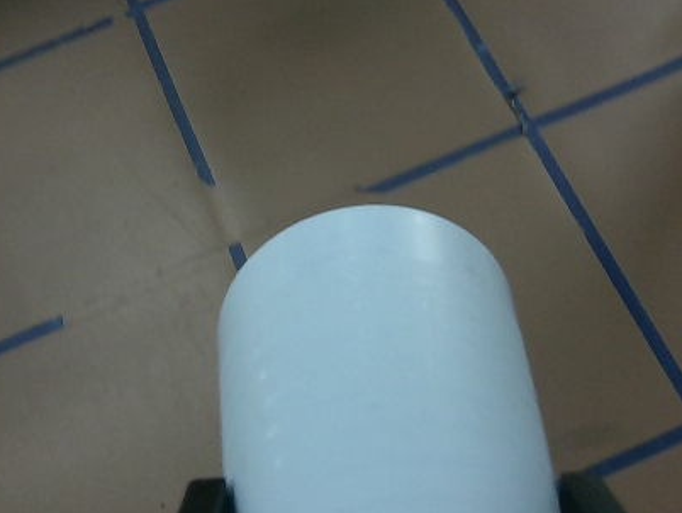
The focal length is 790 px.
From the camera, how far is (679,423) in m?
0.518

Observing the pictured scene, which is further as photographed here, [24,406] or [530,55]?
[530,55]

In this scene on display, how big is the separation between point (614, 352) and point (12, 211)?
1.503 ft

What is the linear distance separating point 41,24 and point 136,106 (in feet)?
0.407

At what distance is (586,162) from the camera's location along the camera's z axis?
58.0 centimetres

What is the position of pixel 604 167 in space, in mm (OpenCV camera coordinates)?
(193, -65, 578)

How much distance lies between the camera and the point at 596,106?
59.4 centimetres

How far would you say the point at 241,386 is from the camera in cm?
14.4

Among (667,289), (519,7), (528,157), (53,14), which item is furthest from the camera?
(53,14)

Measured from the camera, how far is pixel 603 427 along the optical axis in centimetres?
52.2

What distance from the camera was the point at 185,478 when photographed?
53.7 cm

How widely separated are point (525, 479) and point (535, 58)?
53.0 centimetres

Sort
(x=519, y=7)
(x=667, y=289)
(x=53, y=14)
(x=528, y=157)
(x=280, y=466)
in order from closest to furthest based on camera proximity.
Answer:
(x=280, y=466)
(x=667, y=289)
(x=528, y=157)
(x=519, y=7)
(x=53, y=14)

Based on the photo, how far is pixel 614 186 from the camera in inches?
22.55

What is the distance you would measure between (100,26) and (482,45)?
319mm

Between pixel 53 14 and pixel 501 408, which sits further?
pixel 53 14

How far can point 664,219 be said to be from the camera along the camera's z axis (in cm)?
56.1

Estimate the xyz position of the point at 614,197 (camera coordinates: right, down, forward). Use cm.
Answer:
(19.8, -4.2, 57.0)

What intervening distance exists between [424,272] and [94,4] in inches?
23.91

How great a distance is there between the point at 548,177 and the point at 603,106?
7.3 cm

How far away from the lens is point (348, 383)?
5.13 inches

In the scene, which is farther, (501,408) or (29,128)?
(29,128)

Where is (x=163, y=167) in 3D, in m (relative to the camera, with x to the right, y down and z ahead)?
(-0.138, -0.070, 0.612)
